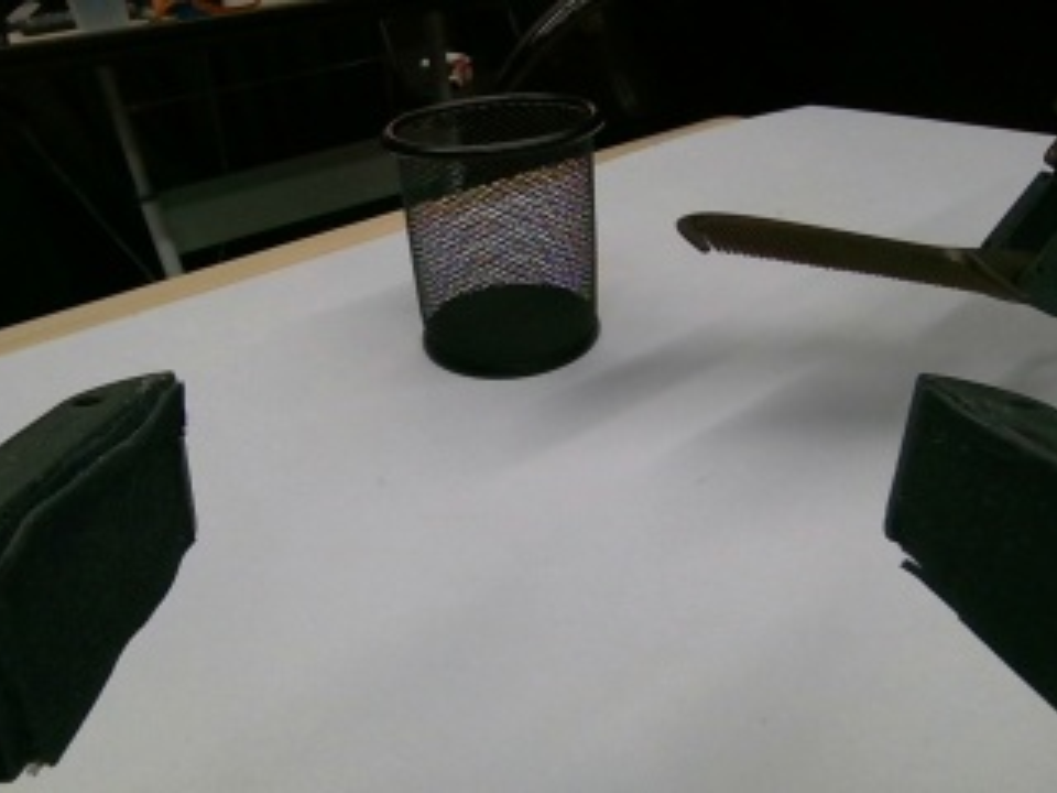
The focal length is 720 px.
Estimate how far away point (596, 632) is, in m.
0.198
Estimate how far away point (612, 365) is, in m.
0.313
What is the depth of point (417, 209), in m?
0.288
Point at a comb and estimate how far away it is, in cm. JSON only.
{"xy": [830, 252], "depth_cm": 24.6}
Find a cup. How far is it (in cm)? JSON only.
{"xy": [500, 232], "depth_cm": 27.9}
